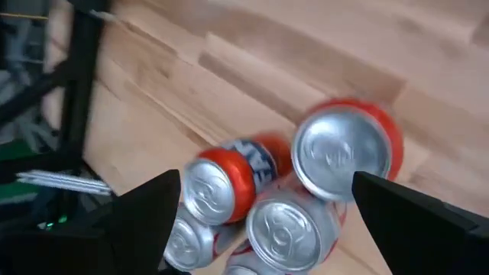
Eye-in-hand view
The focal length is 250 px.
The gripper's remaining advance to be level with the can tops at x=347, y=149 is 2.9 cm.
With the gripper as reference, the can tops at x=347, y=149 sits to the right.
